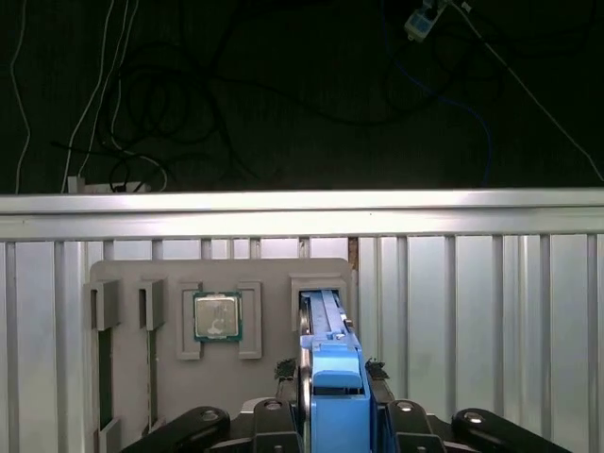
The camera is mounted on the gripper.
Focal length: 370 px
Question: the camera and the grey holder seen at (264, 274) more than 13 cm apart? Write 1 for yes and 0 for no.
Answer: 1

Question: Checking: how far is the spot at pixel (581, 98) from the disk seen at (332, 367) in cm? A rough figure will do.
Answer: 140

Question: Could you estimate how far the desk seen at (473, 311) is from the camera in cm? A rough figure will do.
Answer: 31

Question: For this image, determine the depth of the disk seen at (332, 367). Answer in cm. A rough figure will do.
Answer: 13

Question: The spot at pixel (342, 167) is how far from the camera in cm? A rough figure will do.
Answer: 113

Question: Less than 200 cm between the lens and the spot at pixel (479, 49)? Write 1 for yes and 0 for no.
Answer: 1

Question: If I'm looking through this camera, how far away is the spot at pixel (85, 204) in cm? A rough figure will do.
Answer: 30

